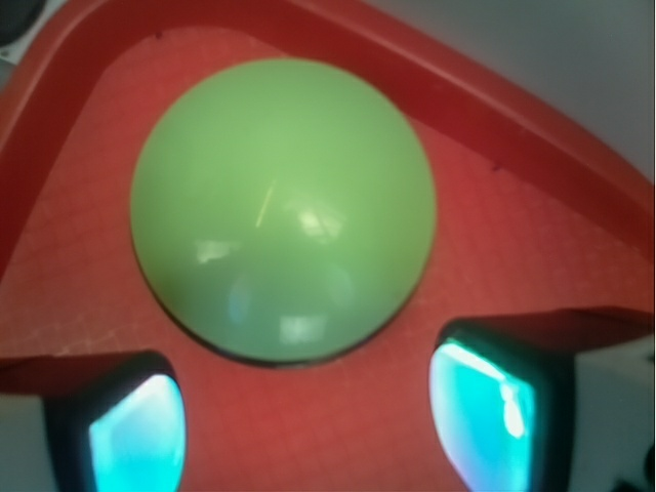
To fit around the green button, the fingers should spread 2.7 in.
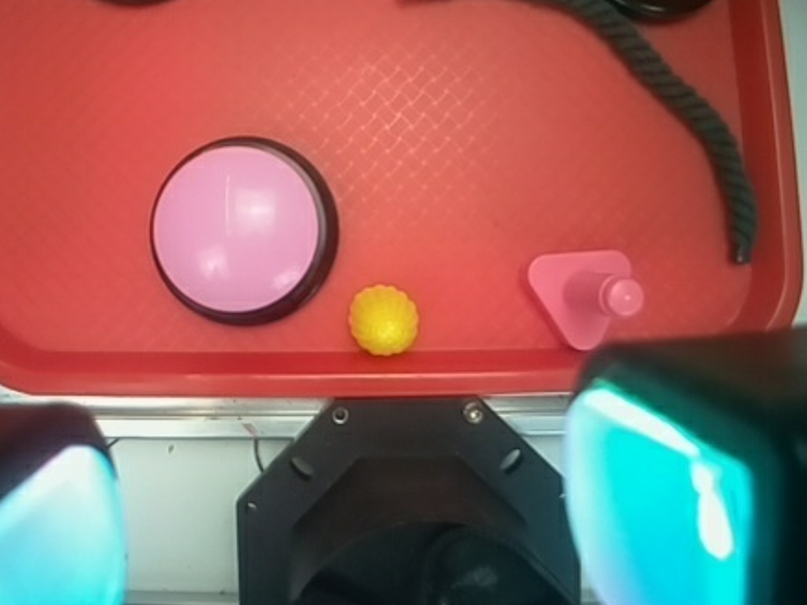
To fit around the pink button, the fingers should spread 3.1 in.
